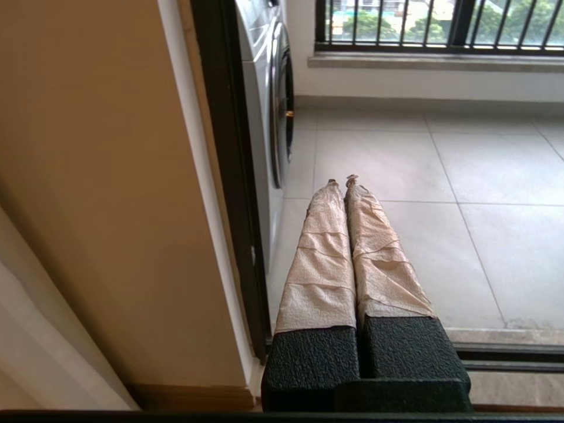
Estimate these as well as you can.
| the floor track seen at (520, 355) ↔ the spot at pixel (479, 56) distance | 170 cm. |
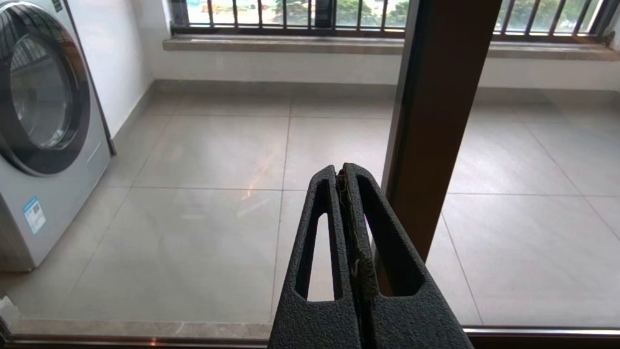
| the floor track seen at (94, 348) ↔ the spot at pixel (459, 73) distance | 106 cm. |
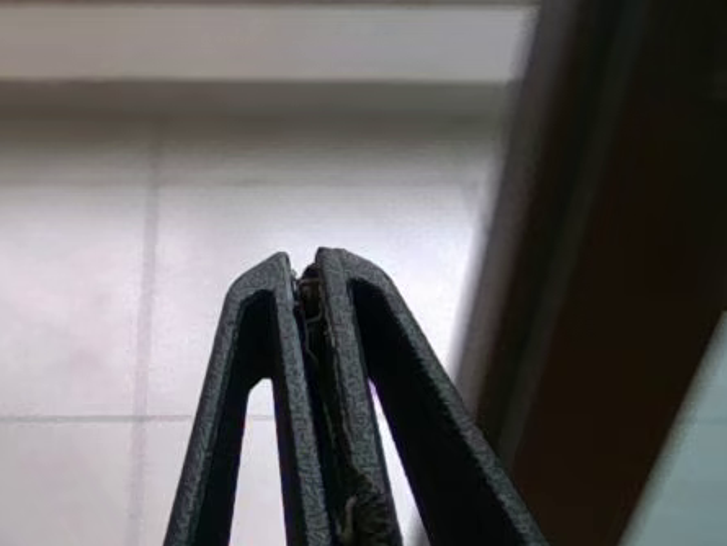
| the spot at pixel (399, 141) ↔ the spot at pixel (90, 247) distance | 62 cm. |
